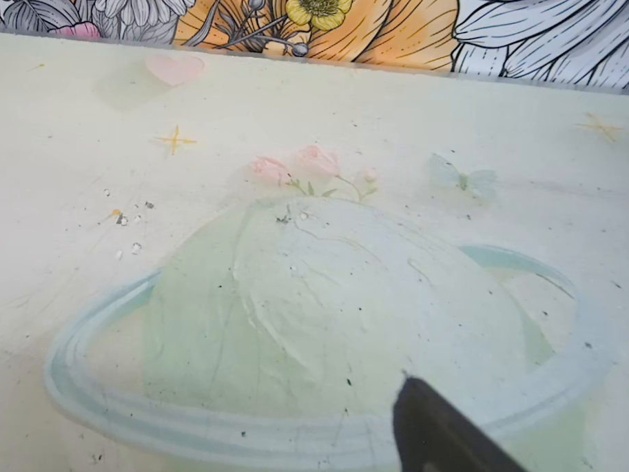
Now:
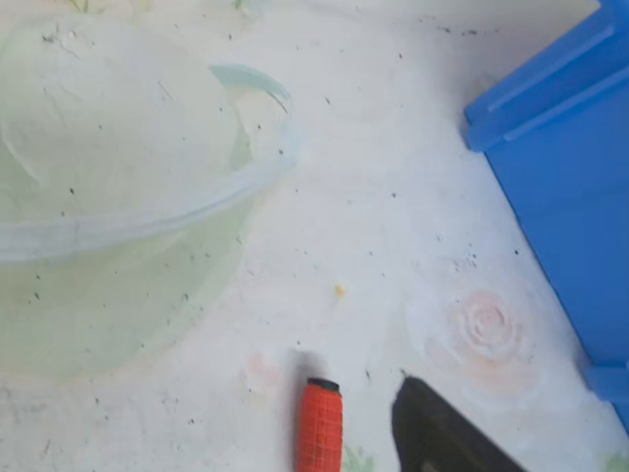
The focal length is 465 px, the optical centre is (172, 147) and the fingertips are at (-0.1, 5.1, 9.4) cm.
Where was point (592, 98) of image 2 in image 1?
out of view
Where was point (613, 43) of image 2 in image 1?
out of view
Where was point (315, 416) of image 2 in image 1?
out of view
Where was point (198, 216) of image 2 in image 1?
[516, 423]
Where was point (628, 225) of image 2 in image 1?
out of view
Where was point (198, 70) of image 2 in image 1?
[448, 251]
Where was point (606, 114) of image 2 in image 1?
out of view
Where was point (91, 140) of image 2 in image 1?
[355, 323]
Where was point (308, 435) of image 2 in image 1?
out of view
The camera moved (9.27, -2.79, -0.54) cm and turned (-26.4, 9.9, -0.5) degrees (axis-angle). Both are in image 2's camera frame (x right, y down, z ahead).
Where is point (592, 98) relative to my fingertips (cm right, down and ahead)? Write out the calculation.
In image 1: out of view, so can't triangulate
Depth ≈ 22.7 cm
Right of the camera ≈ 20.6 cm
Down from the camera ≈ -2.2 cm
Offset = (right, down, depth) - fingertips = (20.6, -2.2, 22.7) - (-0.1, 5.1, 9.4) = (20.7, -7.3, 13.3) cm
Would the fingertips close on that exact spot? no
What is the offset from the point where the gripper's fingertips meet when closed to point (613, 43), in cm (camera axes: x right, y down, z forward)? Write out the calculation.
In image 1: out of view, so can't triangulate
Depth ≈ 21.2 cm
Right of the camera ≈ 20.2 cm
Down from the camera ≈ -4.4 cm
Offset = (right, down, depth) - fingertips = (20.2, -4.4, 21.2) - (-0.1, 5.1, 9.4) = (20.3, -9.5, 11.8) cm
Would the fingertips close on that exact spot? no
